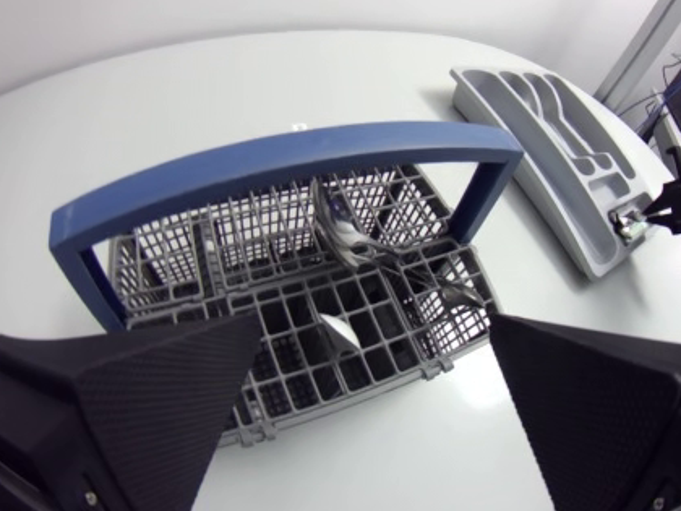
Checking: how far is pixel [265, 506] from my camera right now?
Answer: Around 0.233 m
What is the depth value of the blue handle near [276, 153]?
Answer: Around 0.116 m
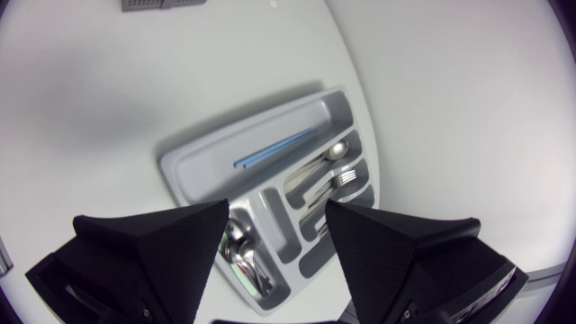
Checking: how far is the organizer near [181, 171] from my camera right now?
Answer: Around 0.231 m
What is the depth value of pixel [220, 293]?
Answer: Around 0.239 m
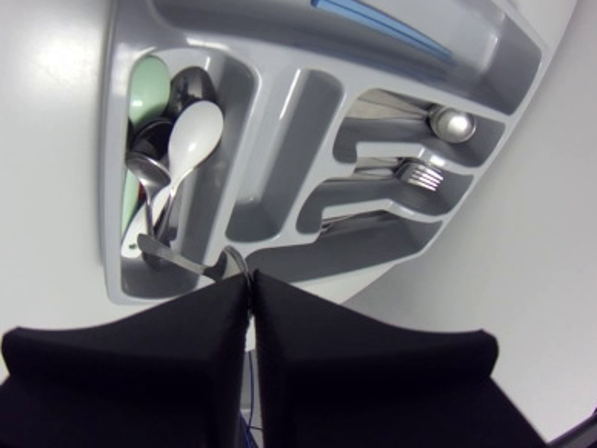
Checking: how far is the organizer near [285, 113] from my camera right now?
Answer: Around 0.209 m
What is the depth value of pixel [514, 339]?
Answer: Around 0.521 m
